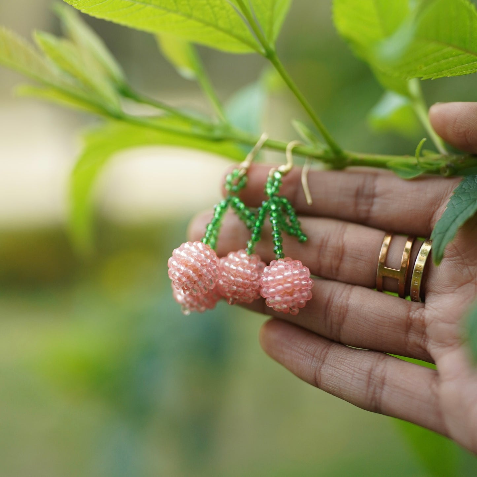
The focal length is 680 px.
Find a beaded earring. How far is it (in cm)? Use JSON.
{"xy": [204, 261], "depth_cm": 19.3}
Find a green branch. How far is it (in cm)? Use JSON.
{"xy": [317, 153], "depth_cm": 20.9}
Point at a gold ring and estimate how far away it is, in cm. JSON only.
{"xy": [392, 271], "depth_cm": 19.8}
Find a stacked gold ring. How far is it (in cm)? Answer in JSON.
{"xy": [404, 268], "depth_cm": 19.6}
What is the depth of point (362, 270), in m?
0.20
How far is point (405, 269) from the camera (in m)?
0.20
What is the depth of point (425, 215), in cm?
19.9
